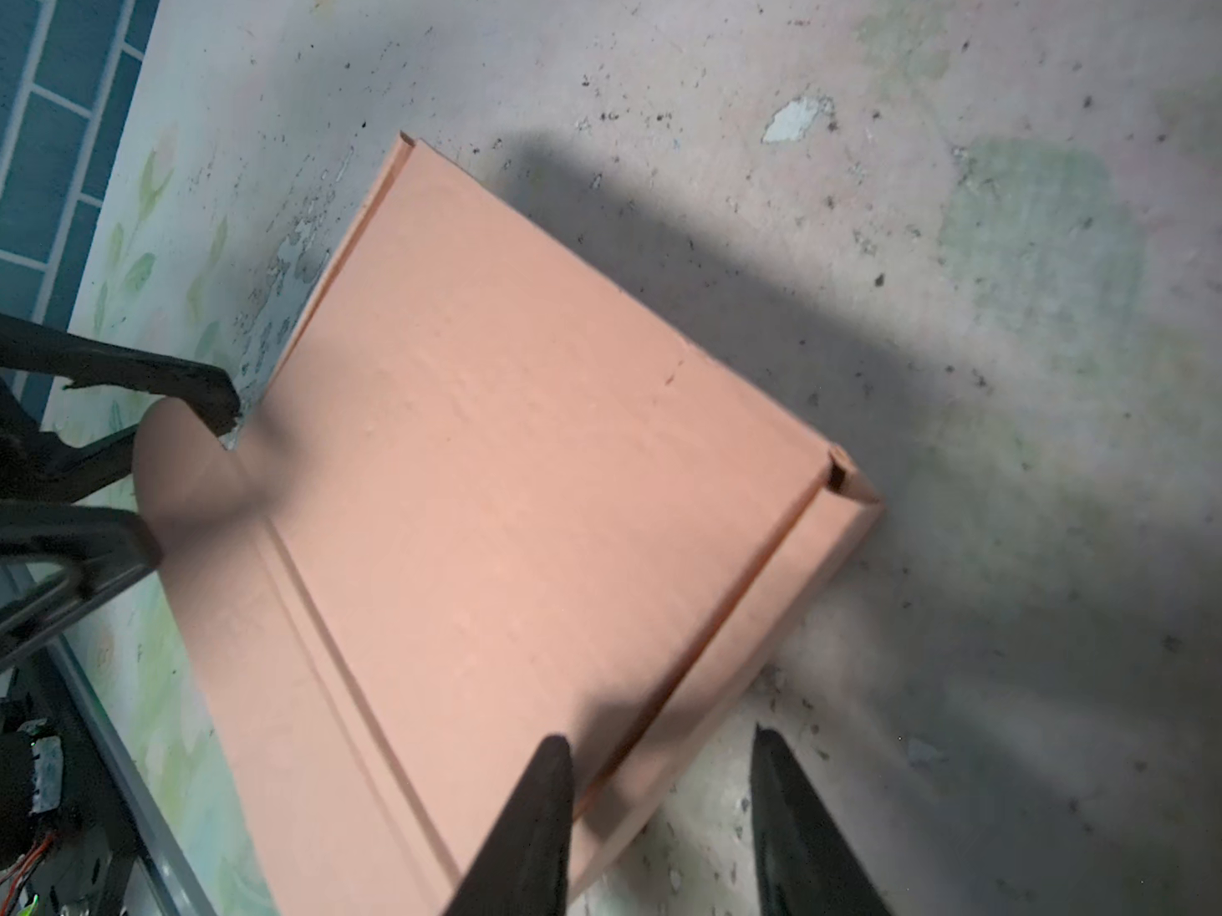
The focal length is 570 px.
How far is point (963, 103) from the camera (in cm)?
12.4
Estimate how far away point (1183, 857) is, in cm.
9.0
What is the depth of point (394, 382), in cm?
14.2
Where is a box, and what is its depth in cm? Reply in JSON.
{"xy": [515, 531], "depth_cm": 11.5}
